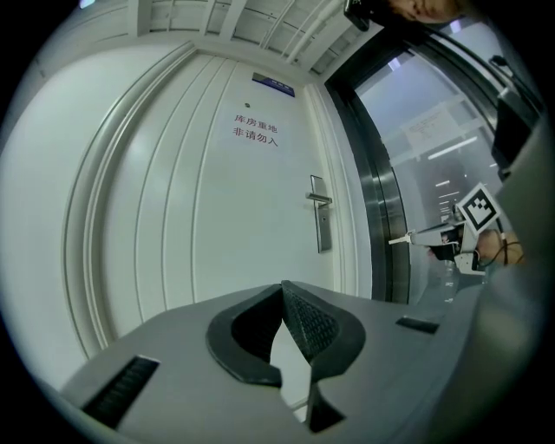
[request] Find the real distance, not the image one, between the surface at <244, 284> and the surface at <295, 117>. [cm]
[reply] Around 81.8 cm
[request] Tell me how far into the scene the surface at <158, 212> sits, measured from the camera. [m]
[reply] Around 0.271 m
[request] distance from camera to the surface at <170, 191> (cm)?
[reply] Around 29.4 cm
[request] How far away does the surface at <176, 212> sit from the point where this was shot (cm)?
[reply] Around 29.5 cm
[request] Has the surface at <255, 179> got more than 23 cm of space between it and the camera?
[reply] Yes
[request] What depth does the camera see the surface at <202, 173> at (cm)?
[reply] Around 34.4 cm
